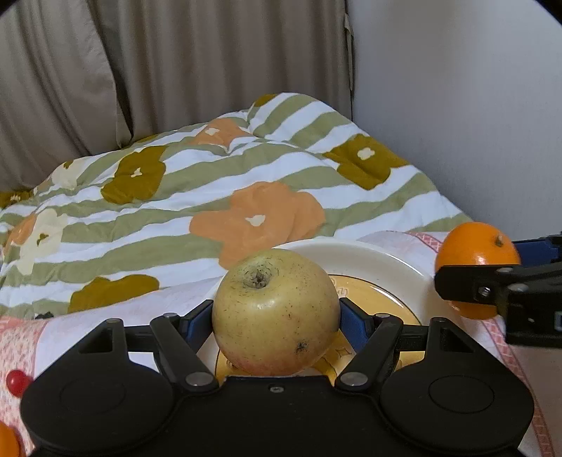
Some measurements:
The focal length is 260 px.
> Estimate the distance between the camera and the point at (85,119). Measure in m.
0.767
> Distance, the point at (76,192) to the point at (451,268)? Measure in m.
1.043
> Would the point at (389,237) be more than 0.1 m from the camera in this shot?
Yes.
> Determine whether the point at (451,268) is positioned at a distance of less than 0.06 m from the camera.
No.
